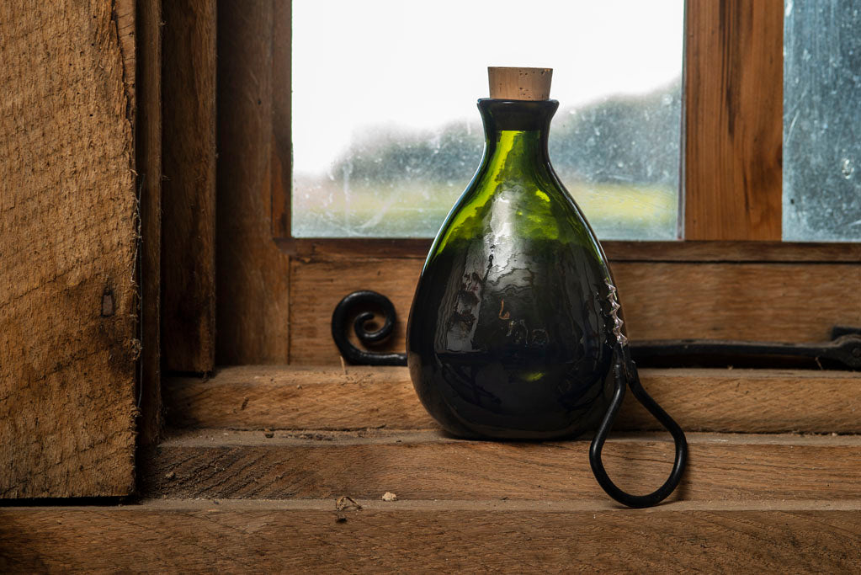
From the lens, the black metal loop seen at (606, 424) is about 0.64 m away.
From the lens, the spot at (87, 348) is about 0.66 m away.
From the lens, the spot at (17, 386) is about 0.65 m away.
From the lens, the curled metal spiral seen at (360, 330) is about 0.75 m away.
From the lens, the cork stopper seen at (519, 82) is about 0.67 m away.
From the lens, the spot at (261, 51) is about 0.75 m away.
